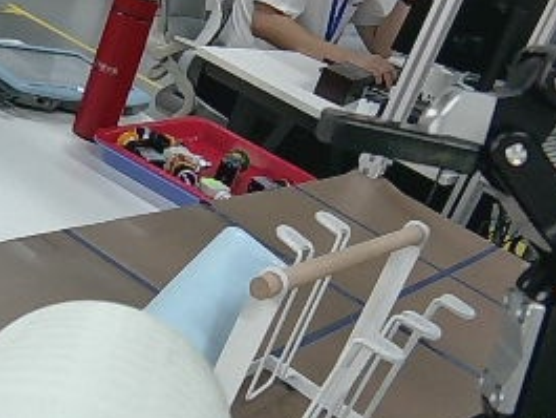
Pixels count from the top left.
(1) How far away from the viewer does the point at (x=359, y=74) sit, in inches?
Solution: Close to 94.3 in.
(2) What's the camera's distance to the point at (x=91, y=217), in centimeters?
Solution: The camera is 116.6 cm from the point at (x=91, y=217).
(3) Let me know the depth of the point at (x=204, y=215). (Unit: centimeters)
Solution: Approximately 110.5 cm.
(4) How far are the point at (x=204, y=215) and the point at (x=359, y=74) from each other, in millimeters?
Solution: That's roughly 1360 mm.
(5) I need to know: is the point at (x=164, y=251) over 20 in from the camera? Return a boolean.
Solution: True
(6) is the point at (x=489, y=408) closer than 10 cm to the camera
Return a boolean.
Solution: False
